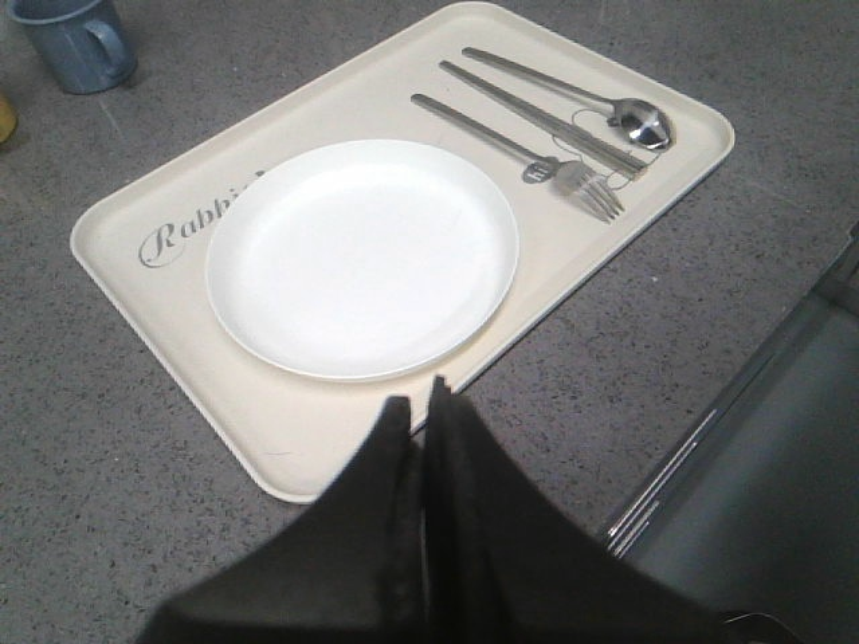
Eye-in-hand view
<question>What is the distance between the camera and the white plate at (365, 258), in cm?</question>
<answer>Roughly 40.2 cm.</answer>
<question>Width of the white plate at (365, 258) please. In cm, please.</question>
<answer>Roughly 18.2 cm.</answer>
